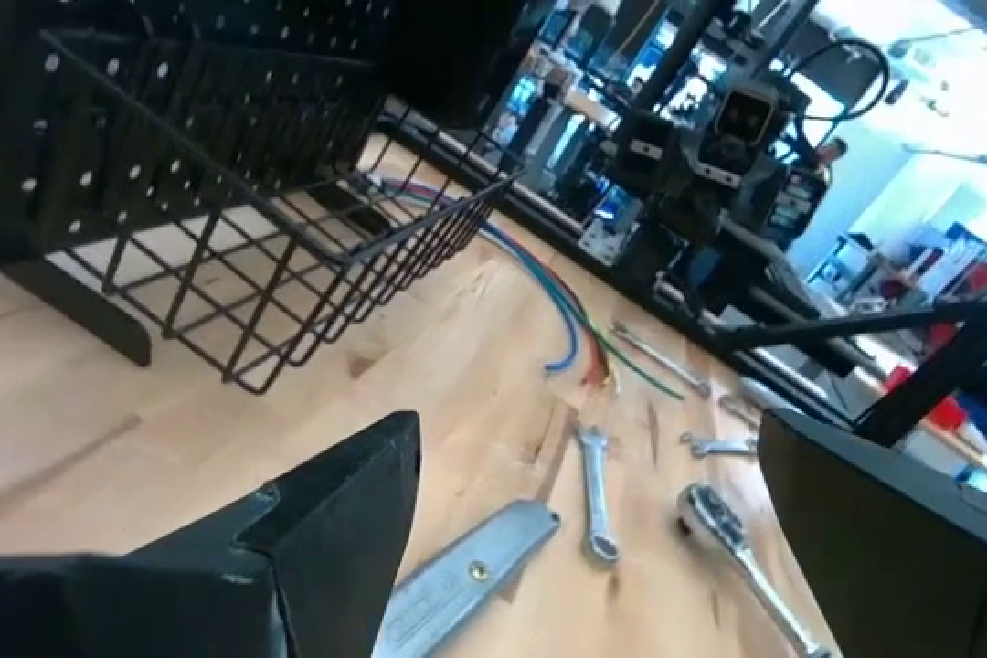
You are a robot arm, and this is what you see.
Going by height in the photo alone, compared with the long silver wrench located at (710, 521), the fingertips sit higher.
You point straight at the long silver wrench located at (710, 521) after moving 10 cm to the right and 18 cm down.
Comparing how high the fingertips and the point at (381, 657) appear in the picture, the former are higher.
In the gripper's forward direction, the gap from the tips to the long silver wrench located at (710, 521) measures 22 cm.
